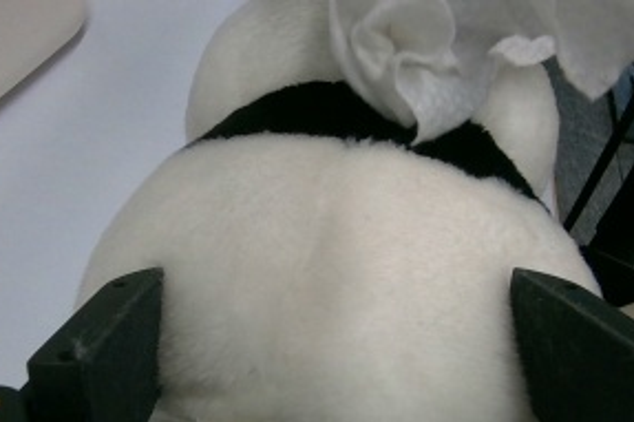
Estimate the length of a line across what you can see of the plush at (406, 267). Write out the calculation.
Real span ≈ 10.7 cm
Edges: (90, 261), (589, 272)
Apparent span = sqrt((589 - 90)^2 + (272 - 261)^2) = 499 px
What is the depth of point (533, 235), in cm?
9.8
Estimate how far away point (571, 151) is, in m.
1.159
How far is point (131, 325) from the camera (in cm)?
7.6
